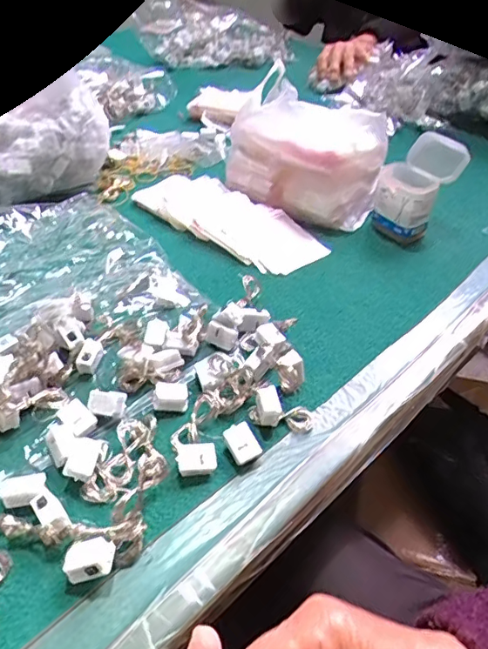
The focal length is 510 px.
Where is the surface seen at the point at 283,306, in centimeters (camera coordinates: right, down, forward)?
(4.0, -1.8, 51.6)

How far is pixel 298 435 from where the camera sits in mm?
396

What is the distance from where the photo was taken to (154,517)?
0.35 metres

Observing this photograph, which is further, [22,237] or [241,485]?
[22,237]

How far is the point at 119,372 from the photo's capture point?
0.43 metres

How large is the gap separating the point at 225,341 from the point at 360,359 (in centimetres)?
12.3

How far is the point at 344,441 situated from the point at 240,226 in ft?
0.96

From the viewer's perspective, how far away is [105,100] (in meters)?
0.87

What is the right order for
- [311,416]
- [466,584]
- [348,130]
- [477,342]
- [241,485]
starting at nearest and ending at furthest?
[241,485] → [311,416] → [477,342] → [348,130] → [466,584]

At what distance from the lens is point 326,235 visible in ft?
1.99

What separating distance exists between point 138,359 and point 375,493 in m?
0.48

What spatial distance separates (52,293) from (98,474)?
21.7cm

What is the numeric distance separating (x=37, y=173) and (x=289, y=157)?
12.03 inches

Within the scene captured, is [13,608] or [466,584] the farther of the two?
[466,584]

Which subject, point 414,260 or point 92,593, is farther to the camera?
point 414,260

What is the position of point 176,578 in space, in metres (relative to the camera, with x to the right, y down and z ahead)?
(-0.042, 0.158, 0.318)

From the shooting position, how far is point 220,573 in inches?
12.64

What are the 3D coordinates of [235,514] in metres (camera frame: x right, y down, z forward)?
(-0.006, 0.130, 0.350)

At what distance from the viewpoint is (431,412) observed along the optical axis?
2.710 feet

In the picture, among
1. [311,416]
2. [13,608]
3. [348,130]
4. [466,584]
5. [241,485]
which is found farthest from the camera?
[466,584]

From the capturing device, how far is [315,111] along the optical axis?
22.60 inches

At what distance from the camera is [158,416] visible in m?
0.41

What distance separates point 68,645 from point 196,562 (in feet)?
0.28
